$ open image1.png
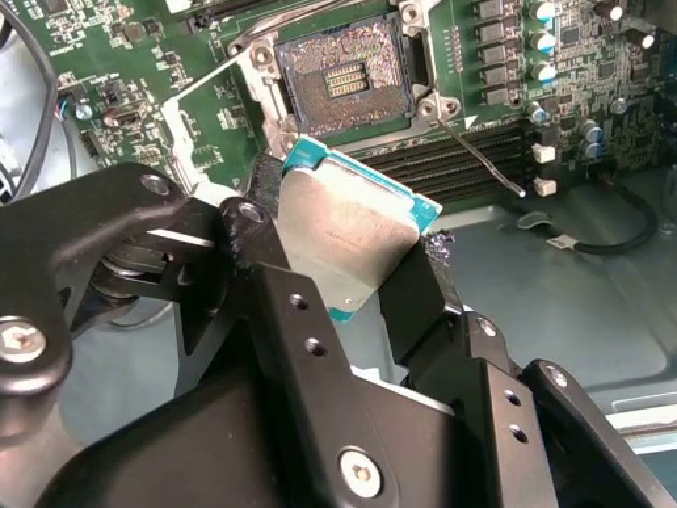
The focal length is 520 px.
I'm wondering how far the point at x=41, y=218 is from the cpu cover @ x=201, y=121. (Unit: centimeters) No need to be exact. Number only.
20
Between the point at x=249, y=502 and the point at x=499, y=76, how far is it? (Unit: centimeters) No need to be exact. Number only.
24
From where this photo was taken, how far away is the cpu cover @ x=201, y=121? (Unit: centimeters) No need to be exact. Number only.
26
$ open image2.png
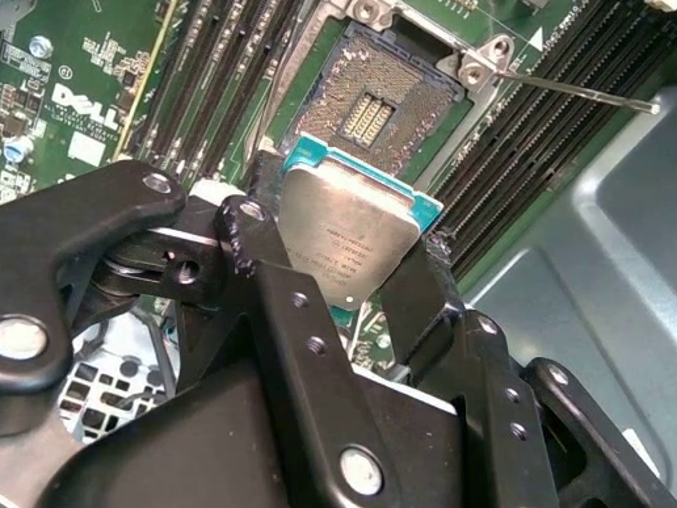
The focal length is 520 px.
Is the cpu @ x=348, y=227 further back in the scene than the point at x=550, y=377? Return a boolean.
true
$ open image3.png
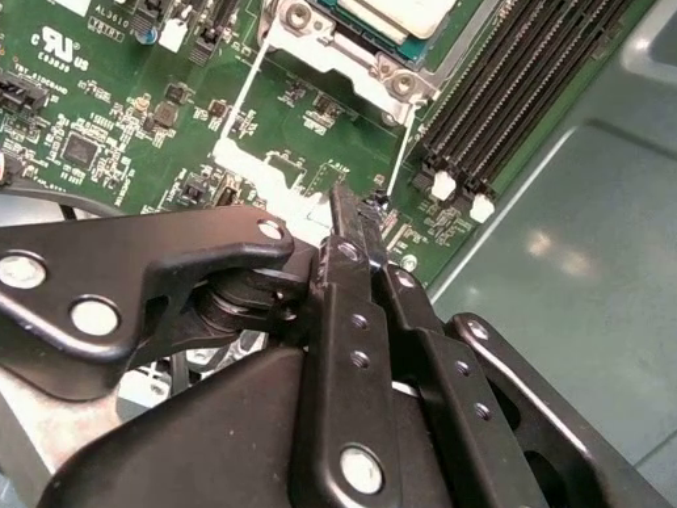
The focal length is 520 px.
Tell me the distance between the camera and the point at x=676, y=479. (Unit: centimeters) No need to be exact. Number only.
13
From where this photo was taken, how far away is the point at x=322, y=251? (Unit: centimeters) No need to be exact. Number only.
12
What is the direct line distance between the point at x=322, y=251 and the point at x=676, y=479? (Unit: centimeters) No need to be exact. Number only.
10
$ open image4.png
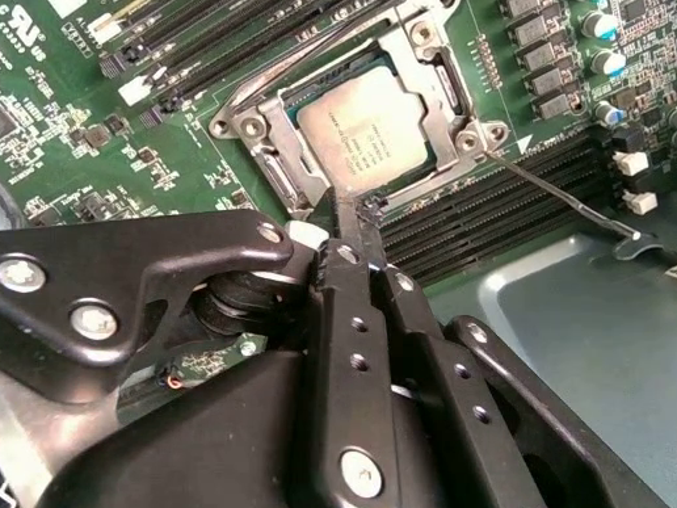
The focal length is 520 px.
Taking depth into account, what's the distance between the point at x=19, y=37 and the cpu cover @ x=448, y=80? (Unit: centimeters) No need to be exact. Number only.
16
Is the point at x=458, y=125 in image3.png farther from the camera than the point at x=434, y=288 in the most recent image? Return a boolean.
false
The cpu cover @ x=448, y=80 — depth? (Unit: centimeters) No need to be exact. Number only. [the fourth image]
19
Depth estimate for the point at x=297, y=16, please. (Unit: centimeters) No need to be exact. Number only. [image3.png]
18
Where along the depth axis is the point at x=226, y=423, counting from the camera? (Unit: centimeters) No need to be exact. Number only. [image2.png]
7
